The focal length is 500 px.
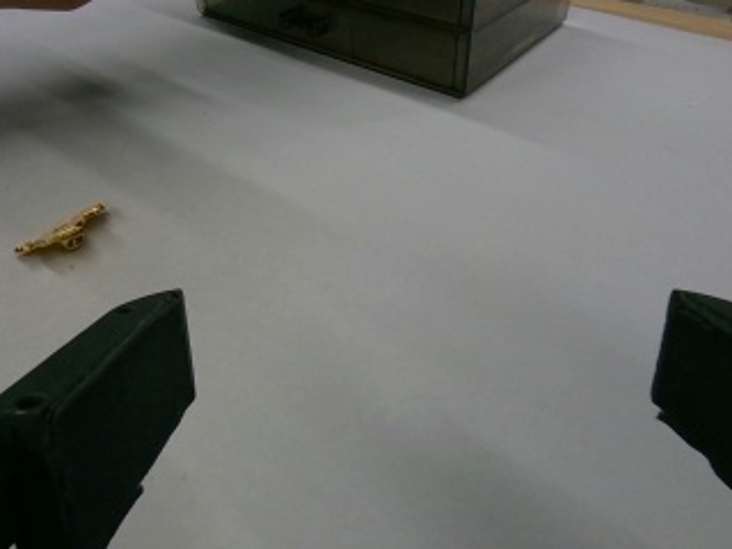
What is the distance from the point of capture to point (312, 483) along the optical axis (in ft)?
0.442

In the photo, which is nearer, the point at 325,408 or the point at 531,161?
the point at 325,408

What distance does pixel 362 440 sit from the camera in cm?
14.2

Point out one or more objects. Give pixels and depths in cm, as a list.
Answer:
- gold clip (62, 232): 20.0 cm

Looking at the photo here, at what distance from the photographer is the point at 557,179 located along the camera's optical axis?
0.724 feet

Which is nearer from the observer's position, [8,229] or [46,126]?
[8,229]

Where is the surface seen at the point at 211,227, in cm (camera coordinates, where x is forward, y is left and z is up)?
(20.9, 6.4, 2.0)

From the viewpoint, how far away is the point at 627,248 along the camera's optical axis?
7.44 inches

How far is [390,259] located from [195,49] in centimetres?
24.0

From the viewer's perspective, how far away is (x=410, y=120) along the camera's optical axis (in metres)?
0.261

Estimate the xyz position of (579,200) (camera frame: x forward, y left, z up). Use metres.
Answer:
(0.210, -0.091, 0.032)

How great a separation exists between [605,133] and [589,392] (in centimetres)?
15.1

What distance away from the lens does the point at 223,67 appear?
31.6cm

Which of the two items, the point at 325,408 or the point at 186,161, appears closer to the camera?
the point at 325,408

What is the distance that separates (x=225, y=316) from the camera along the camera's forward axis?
0.578 feet

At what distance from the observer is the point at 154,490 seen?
0.444 ft

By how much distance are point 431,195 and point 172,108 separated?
0.535ft

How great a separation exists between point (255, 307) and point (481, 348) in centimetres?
8.0
